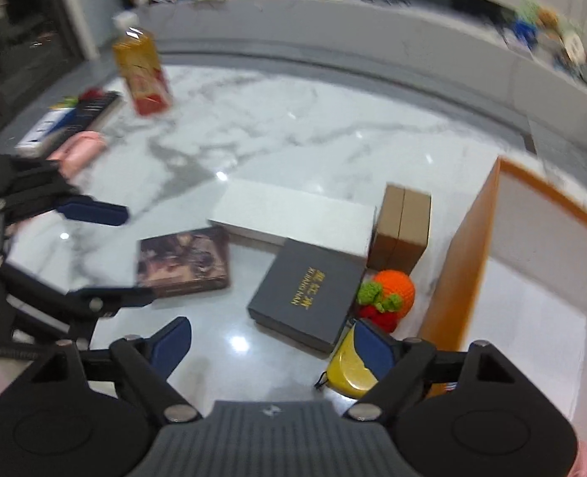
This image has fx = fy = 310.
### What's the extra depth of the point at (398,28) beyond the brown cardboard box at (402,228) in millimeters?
Something like 879 mm.

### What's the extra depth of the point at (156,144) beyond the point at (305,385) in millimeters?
Something like 167 mm.

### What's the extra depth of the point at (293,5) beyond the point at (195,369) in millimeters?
Something like 972 mm.

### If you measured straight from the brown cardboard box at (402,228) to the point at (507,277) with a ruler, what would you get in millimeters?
Close to 144 mm.

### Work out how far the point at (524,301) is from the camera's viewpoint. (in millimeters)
Depth: 246 mm.

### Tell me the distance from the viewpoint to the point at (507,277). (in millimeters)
About 262 mm.

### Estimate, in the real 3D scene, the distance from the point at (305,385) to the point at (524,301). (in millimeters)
Close to 232 mm.

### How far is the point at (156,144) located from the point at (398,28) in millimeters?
They're about 1278 mm apart.

